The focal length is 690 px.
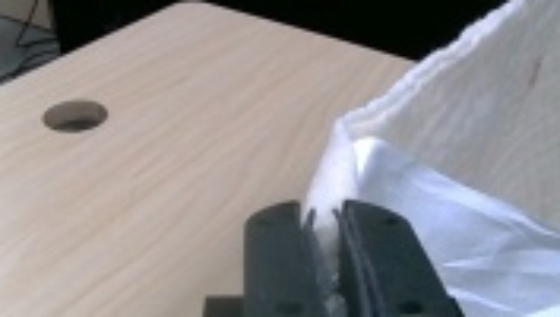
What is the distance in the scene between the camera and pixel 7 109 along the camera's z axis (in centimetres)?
52.8

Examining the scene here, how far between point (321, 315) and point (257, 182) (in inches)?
15.32

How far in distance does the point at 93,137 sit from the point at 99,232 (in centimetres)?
10.9

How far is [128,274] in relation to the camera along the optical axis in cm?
38.5

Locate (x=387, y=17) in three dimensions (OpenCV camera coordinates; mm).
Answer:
(189, -246, 1245)

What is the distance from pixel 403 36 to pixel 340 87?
2.289ft

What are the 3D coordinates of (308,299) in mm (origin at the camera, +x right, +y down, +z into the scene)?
(3, 17, 82)

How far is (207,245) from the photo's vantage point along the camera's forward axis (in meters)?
0.41

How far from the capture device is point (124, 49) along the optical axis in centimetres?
62.7

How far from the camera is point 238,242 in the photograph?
1.361 ft

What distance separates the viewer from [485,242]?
0.18 meters

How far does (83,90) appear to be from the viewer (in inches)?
22.06

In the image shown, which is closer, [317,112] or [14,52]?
[317,112]

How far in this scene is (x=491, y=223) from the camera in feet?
0.59

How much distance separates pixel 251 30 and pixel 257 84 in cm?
11.2

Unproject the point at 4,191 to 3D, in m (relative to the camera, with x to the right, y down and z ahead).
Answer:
(-0.180, 0.022, 0.443)

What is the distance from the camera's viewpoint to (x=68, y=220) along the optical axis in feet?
1.39

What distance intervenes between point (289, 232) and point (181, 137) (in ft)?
1.36

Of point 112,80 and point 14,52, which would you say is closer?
point 112,80

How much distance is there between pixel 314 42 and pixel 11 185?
0.32 metres
